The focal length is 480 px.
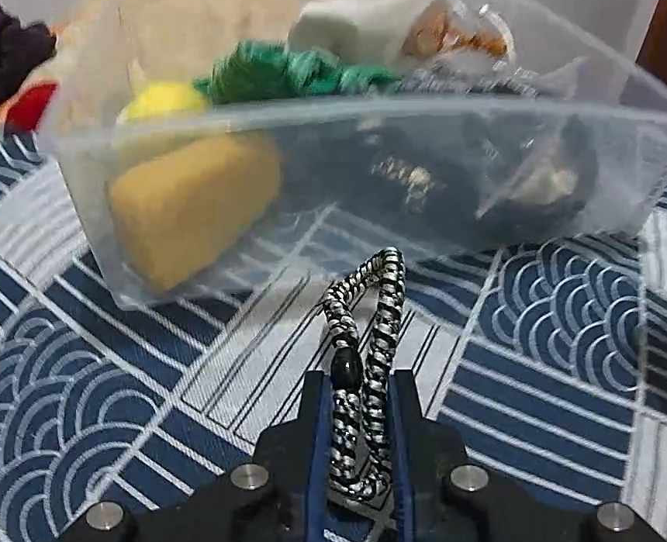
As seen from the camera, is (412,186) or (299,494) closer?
(299,494)

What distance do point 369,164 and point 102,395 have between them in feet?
0.370

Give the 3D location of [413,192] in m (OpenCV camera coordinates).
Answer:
(0.027, -0.026, 0.156)

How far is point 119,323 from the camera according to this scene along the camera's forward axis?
0.158 m

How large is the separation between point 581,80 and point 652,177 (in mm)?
78

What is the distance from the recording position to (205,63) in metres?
0.251

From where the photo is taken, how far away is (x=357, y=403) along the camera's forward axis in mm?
115

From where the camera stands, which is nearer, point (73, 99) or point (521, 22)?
point (73, 99)

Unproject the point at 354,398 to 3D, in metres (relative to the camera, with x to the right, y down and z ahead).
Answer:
(0.005, 0.032, 0.116)

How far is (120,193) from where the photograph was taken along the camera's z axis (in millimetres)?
124

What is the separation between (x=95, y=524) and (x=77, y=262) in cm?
13.8

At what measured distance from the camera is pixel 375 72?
0.582 feet

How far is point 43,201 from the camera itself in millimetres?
199

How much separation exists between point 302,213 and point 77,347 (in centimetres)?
9.2

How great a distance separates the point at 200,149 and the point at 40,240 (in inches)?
4.49

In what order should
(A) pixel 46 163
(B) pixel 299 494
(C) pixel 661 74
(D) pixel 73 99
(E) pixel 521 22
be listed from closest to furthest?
(B) pixel 299 494 → (D) pixel 73 99 → (A) pixel 46 163 → (E) pixel 521 22 → (C) pixel 661 74

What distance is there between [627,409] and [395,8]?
7.94 inches

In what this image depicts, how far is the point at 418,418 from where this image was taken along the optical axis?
0.095 m

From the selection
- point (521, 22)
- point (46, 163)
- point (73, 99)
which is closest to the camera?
point (73, 99)

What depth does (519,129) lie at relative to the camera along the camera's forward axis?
14.4 centimetres

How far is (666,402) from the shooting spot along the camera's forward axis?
14.7cm

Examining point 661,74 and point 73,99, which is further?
point 661,74

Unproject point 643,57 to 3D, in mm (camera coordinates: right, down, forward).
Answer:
(1487, -1040, 1785)
